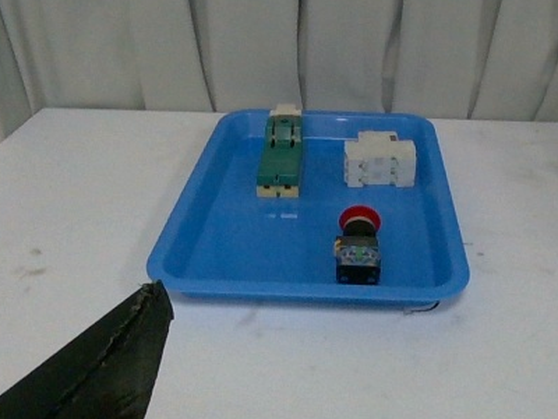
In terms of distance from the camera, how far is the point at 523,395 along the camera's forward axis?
1.255 feet

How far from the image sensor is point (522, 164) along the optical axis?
634 millimetres

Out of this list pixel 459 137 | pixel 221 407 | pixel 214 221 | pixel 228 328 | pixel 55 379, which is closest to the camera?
pixel 55 379

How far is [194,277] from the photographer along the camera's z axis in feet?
1.638

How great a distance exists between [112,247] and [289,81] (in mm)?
314

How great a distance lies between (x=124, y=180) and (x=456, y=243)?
1.211 feet

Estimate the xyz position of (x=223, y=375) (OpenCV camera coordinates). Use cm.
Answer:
(-3.9, 11.8, 41.4)

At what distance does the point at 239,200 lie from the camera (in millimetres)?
596

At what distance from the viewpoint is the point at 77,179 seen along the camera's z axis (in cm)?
64.5

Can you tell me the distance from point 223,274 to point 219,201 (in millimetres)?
114

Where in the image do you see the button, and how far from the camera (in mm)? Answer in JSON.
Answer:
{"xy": [360, 242], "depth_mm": 474}

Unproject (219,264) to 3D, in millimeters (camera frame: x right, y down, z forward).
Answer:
(-52, 49, 512)

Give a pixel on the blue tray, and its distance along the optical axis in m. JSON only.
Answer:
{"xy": [226, 249], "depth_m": 0.529}

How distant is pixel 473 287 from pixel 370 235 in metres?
0.100

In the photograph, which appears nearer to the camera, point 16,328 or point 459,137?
point 16,328

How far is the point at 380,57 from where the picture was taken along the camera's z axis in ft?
2.217

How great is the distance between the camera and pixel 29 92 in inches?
30.41

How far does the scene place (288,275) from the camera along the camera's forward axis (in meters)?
0.496

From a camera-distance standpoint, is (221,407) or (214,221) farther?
(214,221)
